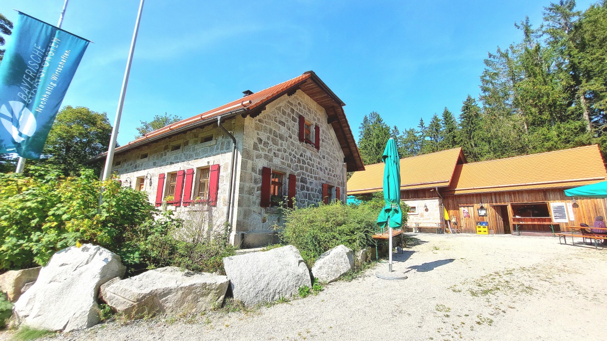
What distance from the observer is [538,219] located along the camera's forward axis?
14180 millimetres

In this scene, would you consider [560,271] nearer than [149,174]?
Yes

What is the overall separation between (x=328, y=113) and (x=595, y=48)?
85.6ft

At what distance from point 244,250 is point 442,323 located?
4381 mm

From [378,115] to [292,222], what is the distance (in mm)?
39751

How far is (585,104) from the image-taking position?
20312 mm

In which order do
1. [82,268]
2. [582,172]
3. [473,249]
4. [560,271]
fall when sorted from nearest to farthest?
[82,268]
[560,271]
[473,249]
[582,172]

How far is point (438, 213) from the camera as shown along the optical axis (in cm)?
1589

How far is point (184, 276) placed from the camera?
132 inches

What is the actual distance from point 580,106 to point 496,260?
24283mm

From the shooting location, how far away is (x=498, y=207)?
15.2 meters

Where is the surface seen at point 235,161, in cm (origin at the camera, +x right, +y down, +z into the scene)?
(-193, -25, 693)

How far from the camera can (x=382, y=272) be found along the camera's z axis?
16.7ft

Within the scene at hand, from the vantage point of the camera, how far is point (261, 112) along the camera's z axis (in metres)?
7.69

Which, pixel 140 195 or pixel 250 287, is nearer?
pixel 250 287

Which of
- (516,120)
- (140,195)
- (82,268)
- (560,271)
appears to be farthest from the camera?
(516,120)

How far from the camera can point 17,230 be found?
327cm

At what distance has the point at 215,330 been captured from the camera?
281 centimetres

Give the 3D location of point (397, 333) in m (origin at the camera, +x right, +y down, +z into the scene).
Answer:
(1.05, 1.83, 2.76)

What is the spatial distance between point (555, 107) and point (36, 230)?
32.4 meters

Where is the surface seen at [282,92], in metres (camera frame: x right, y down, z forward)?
(-0.65, -2.43, 7.64)

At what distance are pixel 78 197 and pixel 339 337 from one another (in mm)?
3997

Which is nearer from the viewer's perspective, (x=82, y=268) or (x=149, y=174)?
(x=82, y=268)
